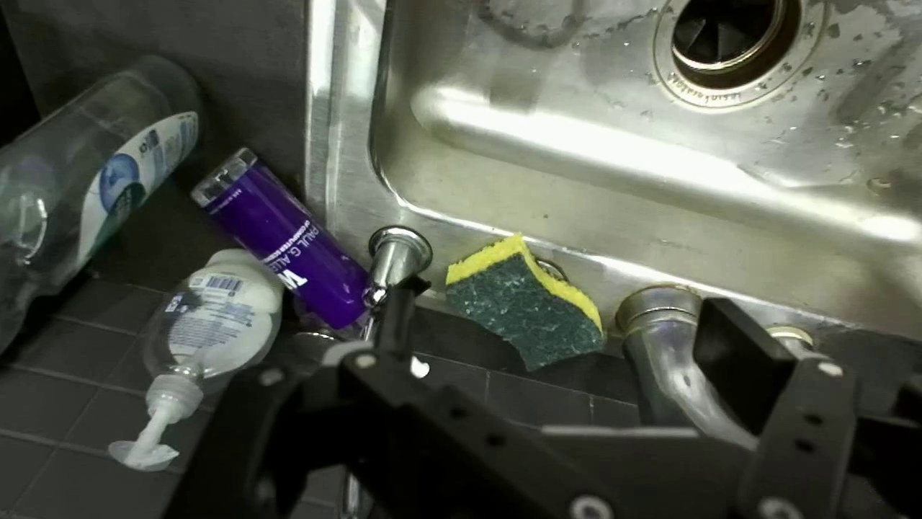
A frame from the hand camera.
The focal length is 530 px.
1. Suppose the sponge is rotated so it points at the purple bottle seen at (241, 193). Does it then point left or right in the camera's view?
left
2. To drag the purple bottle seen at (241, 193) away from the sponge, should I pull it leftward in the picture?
yes
